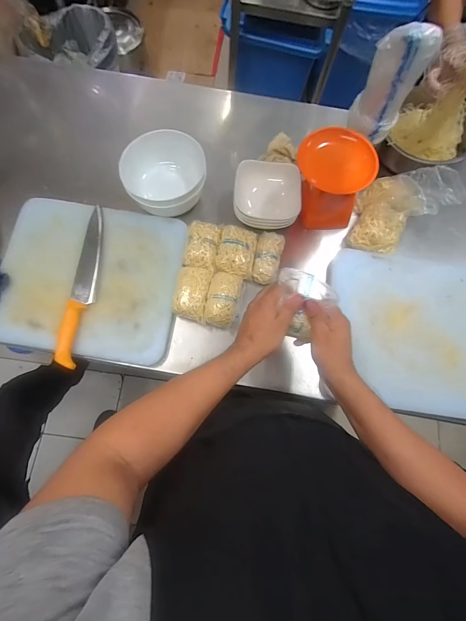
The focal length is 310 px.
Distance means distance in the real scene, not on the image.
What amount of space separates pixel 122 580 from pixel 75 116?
6.016ft

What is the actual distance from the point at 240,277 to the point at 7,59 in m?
1.403

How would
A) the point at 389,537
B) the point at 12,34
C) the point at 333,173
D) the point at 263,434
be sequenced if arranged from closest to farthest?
the point at 389,537 → the point at 263,434 → the point at 333,173 → the point at 12,34

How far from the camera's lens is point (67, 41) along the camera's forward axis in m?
1.391

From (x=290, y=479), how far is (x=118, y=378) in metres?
1.277

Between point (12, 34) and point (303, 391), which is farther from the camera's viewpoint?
point (12, 34)

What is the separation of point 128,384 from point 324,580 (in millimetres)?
1359

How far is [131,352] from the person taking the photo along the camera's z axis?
0.641m

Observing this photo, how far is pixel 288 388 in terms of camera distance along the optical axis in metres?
0.657

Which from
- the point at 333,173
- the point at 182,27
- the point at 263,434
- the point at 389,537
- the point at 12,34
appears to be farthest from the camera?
the point at 182,27

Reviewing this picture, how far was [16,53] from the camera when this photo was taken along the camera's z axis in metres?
1.271

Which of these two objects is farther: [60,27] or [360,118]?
[60,27]

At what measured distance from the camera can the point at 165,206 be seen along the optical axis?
0.694 meters

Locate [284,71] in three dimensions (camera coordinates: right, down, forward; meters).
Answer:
(0.230, -1.066, 1.381)

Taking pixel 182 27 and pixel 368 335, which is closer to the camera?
pixel 368 335

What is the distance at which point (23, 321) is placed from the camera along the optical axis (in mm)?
652

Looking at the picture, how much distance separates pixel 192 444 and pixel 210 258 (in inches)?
15.66

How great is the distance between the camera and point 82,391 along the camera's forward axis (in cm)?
122.8

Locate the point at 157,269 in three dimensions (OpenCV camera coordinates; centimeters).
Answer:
(-16.5, -9.0, 68.1)

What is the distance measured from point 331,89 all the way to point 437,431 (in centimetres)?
190.2

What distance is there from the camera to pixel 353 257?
27.79 inches

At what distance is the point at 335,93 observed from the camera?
1.811 m

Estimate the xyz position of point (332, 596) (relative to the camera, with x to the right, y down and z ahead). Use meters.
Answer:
(0.061, 0.174, 0.188)
